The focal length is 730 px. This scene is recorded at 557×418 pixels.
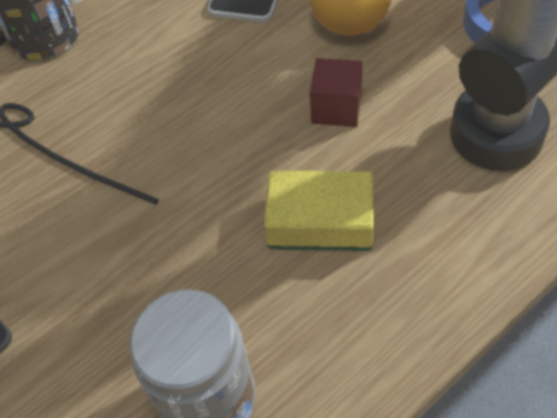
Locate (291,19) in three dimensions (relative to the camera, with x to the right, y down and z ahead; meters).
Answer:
(0.014, -0.200, 0.765)

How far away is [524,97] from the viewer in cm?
54.9

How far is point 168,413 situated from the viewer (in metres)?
0.475

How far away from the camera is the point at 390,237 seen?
611mm

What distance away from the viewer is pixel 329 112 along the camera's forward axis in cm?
66.7

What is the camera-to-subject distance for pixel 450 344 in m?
0.556

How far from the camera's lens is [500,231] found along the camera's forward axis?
0.606 m

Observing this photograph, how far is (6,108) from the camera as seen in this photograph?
0.720 meters

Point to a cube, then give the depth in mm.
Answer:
[336, 92], 646 mm

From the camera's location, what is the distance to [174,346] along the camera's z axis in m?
0.450
